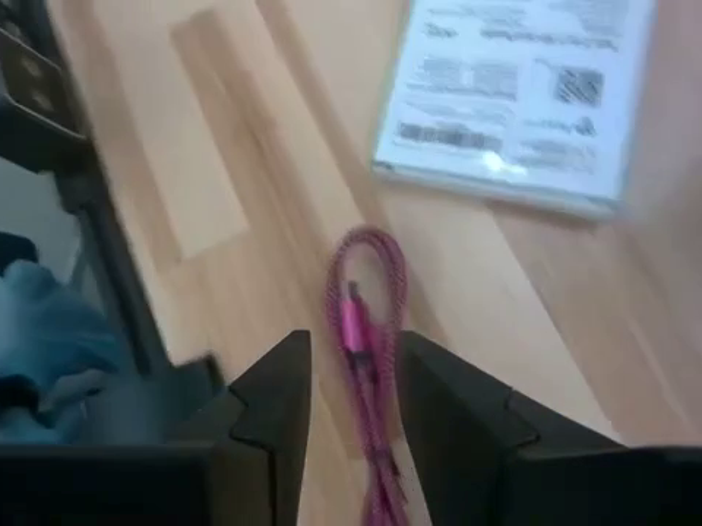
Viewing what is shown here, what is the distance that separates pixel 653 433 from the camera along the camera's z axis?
162mm

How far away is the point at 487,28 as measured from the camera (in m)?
0.18

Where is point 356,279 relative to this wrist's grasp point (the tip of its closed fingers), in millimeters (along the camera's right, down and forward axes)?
(1, -13, 74)

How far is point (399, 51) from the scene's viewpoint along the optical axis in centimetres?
18.3

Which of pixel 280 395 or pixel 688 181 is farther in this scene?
pixel 688 181

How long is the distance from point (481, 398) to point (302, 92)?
0.535 ft

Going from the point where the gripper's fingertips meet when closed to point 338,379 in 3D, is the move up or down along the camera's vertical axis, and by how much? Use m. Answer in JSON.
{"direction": "down", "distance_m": 0.025}

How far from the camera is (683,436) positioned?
16.0 centimetres

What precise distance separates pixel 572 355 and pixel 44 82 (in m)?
0.23

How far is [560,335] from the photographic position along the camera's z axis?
17.1 centimetres

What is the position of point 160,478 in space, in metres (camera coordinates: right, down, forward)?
(-0.014, 0.016, 0.034)

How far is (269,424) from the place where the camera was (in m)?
0.06

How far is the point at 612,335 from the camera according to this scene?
0.17 metres

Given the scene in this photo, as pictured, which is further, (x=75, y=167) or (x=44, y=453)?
(x=75, y=167)

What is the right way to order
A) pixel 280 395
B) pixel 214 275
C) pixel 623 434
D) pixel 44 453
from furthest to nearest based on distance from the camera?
1. pixel 214 275
2. pixel 623 434
3. pixel 280 395
4. pixel 44 453

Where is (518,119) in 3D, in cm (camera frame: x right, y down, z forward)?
(5.7, -5.0, 17.0)

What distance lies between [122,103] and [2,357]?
1.276ft

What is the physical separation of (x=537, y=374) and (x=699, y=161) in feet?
0.30

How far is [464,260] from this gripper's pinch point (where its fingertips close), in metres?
0.08

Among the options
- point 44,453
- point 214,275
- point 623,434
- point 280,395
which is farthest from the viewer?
point 214,275

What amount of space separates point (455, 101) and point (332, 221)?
0.06m

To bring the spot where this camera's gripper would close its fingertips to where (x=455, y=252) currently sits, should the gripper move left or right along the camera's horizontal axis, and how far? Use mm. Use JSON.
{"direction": "right", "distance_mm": 38}

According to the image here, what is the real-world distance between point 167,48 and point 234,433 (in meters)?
0.21

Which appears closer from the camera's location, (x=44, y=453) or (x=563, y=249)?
(x=44, y=453)

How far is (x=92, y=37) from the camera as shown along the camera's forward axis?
0.734ft

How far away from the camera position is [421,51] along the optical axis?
18.0cm

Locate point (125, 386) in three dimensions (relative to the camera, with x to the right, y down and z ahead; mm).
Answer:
(-91, 50, 182)
